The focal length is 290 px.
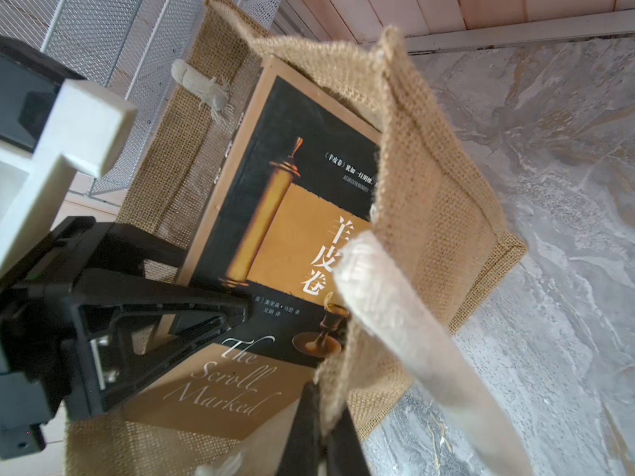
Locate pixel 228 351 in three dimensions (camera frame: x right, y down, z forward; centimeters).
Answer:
(-5.0, 5.9, 16.2)

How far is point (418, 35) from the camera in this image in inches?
15.34

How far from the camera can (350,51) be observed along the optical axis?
73mm

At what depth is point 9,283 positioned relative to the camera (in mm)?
120

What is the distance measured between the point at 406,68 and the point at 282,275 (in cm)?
11.2

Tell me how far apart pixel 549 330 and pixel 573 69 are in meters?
0.213

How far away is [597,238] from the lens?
8.26 inches

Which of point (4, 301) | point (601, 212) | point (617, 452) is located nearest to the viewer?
point (4, 301)

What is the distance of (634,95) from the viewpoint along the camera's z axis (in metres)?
0.214

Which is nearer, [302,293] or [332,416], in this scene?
[332,416]

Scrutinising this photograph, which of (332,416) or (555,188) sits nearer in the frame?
(332,416)

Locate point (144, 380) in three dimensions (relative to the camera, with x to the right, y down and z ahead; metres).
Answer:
(-0.078, 0.060, 0.132)

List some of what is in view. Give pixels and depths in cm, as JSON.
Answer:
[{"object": "brown-and-black book", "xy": [285, 230], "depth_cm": 14.7}]

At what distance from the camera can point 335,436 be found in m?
0.070

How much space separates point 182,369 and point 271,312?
0.056 m

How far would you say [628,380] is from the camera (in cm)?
18.5

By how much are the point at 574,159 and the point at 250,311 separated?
278 millimetres

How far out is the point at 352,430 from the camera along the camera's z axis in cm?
7.1
